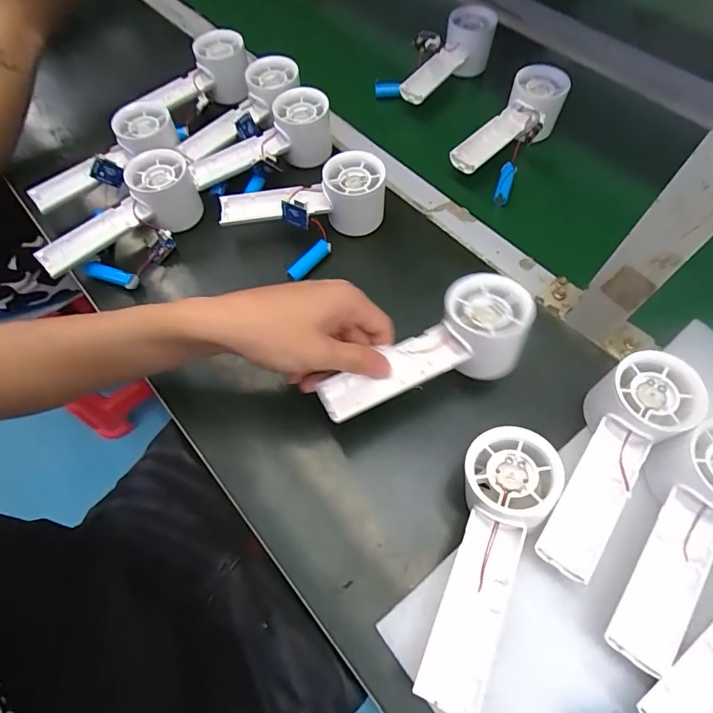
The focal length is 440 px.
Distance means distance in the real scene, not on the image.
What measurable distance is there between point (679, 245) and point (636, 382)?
0.092 metres

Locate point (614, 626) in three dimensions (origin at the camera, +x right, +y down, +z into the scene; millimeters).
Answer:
(149, 156, 252)

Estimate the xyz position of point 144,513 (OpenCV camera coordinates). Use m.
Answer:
(-0.231, 0.171, 0.476)

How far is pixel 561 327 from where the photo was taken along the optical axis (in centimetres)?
38.6

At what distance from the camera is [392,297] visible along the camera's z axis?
1.427 ft

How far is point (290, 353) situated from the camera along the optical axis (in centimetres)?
27.0

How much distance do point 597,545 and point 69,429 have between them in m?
1.247

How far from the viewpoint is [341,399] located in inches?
12.01

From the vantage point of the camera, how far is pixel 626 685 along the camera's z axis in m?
0.260

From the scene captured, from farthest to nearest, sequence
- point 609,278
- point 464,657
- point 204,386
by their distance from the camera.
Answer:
point 204,386, point 609,278, point 464,657

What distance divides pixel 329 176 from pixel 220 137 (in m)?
0.145

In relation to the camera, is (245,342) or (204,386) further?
(204,386)

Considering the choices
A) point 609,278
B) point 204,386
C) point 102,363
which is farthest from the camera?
point 204,386

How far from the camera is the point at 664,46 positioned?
69.8cm

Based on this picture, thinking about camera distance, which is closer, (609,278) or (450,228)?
(609,278)

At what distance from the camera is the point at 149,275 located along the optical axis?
43.4 cm

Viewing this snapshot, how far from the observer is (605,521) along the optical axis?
0.278 meters

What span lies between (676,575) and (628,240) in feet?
0.707

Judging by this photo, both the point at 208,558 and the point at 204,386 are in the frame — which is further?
the point at 208,558

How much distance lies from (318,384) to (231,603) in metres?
0.275

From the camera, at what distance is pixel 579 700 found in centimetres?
25.9

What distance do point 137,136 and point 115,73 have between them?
311 mm

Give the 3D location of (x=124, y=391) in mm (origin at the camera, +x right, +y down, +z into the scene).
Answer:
(-545, 83, 1026)
